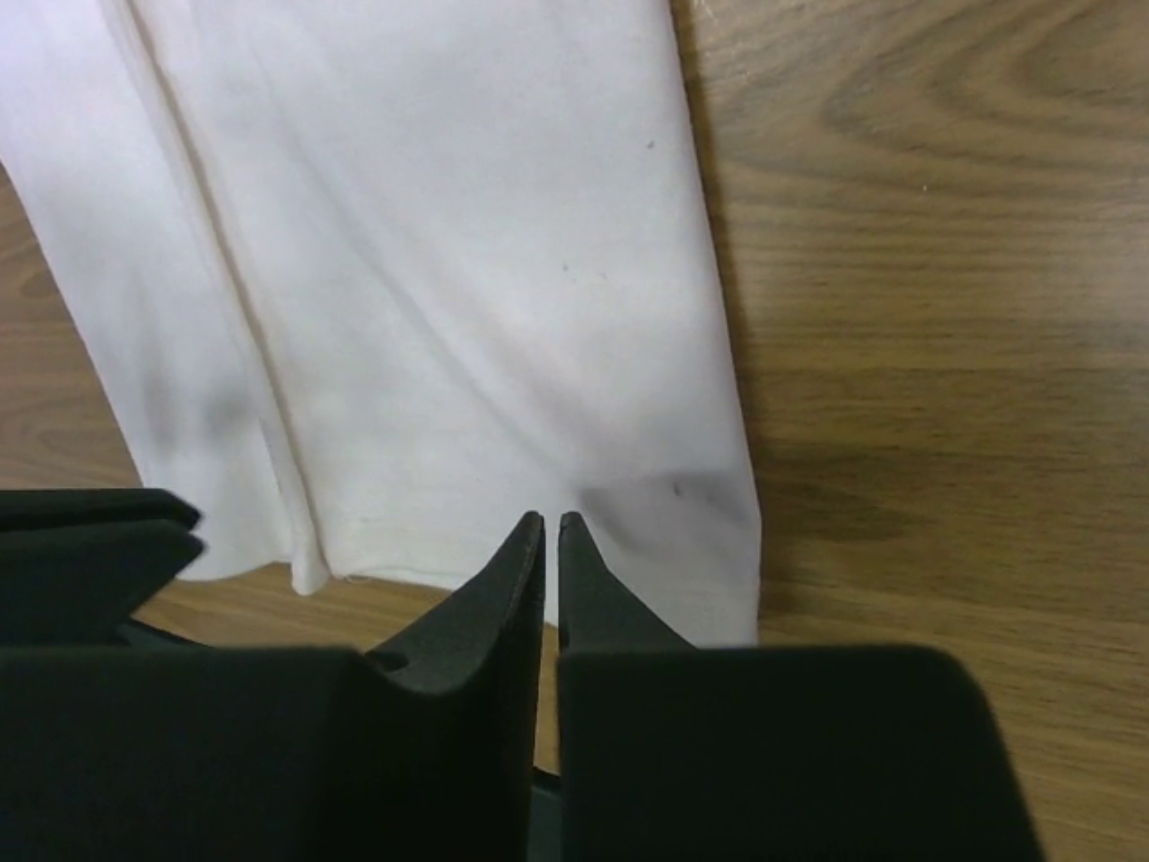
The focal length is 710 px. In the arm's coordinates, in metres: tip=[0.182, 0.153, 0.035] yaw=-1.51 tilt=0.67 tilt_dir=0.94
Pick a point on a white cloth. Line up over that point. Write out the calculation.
White cloth: at (377, 250)
Where the gripper would land: (602, 481)
Error right in the picture ≈ -0.062 m
Error up in the picture ≈ 0.048 m
Picture right, in the arm's axes = (cos(yaw), sin(yaw)) = (cos(-1.51), sin(-1.51)) = (0.061, -0.998)
Picture up, in the arm's axes = (-sin(yaw), cos(yaw)) = (0.998, 0.061)
Move = error right × picture right + error up × picture up = -0.062 × (0.061, -0.998) + 0.048 × (0.998, 0.061) = (0.044, 0.065) m
Target = tip + move = (0.182, 0.153) + (0.044, 0.065) = (0.226, 0.218) m
Distance to move = √(0.044² + 0.065²) = 0.078 m
Lined up before moving (within 0.02 m)? 0.078 ≥ 0.02, so no
